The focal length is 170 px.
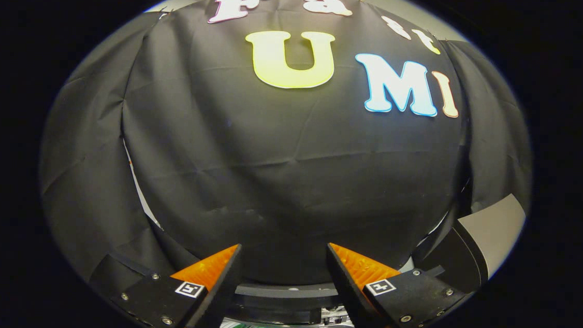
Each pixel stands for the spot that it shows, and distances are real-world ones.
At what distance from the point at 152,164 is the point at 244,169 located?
1.075ft

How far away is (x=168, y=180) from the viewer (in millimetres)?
460

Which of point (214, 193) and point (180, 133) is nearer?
point (180, 133)

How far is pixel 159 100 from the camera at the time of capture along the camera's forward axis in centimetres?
38.9

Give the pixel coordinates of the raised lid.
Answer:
[283,296]

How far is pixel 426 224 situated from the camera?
0.676 m

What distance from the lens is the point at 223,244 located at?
0.588 m

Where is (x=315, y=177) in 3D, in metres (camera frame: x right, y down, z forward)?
(0.085, 0.053, 0.591)

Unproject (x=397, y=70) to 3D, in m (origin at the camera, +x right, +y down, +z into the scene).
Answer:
(0.434, -0.456, 0.490)

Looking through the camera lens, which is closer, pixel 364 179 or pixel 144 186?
pixel 144 186

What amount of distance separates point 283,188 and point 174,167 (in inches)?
15.29

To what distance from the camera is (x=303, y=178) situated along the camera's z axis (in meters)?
0.586

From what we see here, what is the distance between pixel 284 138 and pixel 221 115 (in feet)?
0.724

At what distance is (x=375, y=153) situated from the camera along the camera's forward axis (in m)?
0.590

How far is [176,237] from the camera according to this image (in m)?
0.525

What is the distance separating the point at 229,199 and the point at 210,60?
1.862 ft

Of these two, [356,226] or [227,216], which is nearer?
[227,216]

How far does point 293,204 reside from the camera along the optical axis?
0.608 meters
